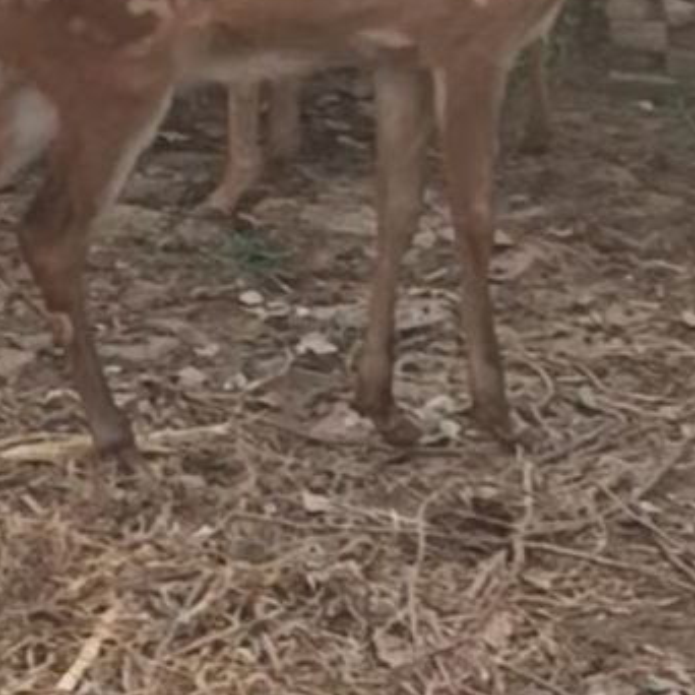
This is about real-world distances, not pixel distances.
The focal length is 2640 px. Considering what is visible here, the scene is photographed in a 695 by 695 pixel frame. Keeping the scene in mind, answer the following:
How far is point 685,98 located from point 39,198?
3023 mm

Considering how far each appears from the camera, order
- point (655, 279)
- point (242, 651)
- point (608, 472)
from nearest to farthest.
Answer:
point (242, 651), point (608, 472), point (655, 279)

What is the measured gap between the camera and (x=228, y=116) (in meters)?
6.22

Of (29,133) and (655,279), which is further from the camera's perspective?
(655,279)

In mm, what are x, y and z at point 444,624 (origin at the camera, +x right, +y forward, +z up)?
(144, 3966, -414)

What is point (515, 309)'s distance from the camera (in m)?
5.37

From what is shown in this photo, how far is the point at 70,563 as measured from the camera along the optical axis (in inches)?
161

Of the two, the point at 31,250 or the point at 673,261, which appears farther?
the point at 673,261

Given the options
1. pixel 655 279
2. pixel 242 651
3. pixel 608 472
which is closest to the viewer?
pixel 242 651

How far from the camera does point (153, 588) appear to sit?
13.2 feet

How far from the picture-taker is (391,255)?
465cm

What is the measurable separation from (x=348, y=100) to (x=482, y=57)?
2543 mm

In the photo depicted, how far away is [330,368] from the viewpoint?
5000mm

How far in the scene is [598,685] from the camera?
3838 mm

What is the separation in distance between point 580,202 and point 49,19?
7.16 feet

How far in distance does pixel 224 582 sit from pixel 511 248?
73.3 inches

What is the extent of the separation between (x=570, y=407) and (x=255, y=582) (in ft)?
3.27

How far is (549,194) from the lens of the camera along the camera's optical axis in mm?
6169

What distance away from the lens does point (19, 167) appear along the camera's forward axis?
14.8ft

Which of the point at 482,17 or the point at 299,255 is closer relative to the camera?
the point at 482,17

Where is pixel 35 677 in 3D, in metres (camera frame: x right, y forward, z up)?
(-0.44, 3.75, -0.47)

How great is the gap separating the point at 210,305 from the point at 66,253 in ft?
3.47

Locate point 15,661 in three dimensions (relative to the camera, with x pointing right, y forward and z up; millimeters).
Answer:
(-480, 3810, -454)
